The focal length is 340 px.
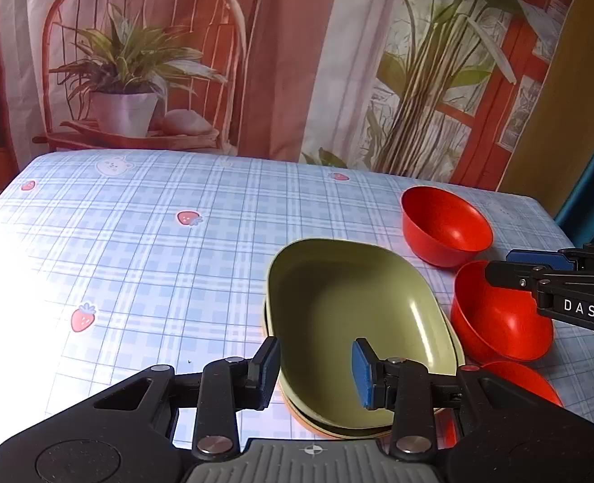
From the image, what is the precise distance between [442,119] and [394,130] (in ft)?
0.296

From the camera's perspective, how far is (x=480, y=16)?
0.395m

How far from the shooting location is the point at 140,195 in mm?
387

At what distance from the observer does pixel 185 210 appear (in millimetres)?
377

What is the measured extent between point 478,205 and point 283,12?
0.441 metres

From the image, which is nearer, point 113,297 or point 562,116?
point 113,297

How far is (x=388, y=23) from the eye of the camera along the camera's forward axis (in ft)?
1.426

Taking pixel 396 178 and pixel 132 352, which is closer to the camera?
pixel 132 352

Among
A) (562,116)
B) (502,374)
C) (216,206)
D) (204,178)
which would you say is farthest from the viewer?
(562,116)

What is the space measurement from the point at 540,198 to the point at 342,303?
2.141 feet

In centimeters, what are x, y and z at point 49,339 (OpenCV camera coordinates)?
(-21.9, 8.1, 22.8)

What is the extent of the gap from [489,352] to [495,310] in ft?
0.345

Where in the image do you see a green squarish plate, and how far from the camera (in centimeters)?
[348, 317], 26.5 centimeters

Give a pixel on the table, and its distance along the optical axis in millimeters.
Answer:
(163, 254), 323 millimeters

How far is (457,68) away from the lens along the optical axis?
464mm

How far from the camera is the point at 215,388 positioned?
0.081 m

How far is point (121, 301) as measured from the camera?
0.896ft

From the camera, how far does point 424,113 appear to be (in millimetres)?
531

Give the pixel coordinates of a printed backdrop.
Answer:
(276, 50)

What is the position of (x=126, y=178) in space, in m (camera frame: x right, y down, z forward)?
(-0.231, -0.087, 0.411)
